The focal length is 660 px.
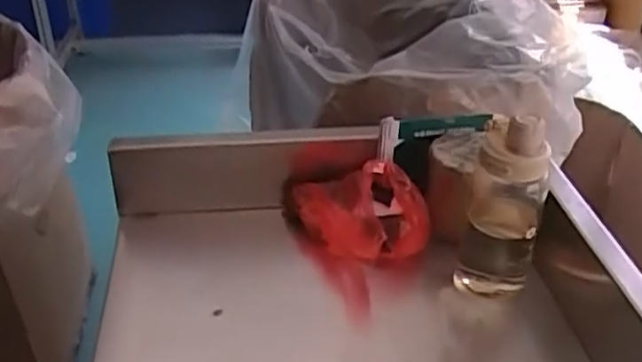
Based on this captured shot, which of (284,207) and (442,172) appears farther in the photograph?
(284,207)

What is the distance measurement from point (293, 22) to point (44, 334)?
1098mm

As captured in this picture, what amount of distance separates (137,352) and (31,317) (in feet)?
3.362

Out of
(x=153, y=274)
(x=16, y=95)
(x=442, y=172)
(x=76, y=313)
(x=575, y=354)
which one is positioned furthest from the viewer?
(x=76, y=313)

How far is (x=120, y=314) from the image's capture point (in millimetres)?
885

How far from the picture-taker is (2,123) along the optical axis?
4.100ft

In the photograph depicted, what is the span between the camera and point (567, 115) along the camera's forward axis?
975 mm

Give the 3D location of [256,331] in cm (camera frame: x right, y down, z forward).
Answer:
(-8.1, 18.9, 83.3)

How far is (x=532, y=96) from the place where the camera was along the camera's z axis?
0.955m

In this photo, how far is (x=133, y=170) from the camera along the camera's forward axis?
2.673 ft

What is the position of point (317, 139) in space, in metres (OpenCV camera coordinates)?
(-0.005, -0.052, 0.839)

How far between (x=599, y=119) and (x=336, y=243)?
1.025 metres

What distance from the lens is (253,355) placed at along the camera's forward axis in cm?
82.8

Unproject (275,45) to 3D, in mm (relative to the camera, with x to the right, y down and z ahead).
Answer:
(-89, -264, 1294)

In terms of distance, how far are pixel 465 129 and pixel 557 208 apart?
0.150m

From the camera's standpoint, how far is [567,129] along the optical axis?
989 mm

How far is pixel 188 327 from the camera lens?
2.817ft

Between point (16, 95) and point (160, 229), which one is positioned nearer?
point (160, 229)

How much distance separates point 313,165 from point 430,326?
25.1 cm

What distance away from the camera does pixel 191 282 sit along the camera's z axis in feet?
2.808

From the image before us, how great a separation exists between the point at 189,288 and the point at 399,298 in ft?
0.886

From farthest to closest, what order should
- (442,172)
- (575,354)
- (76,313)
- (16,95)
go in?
(76,313) > (16,95) > (442,172) > (575,354)
